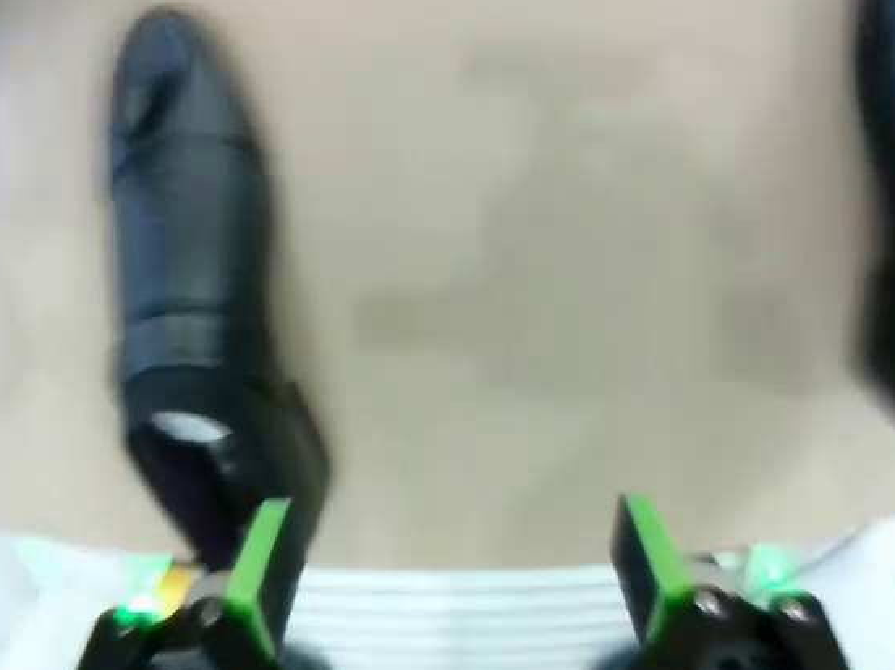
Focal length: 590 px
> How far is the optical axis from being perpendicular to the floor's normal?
Approximately 68°
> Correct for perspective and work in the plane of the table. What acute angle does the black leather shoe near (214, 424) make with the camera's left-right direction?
Approximately 80°
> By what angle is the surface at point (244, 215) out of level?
Approximately 67°
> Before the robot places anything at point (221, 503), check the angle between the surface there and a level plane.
Approximately 14°
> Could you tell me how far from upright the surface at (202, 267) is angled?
Approximately 49°
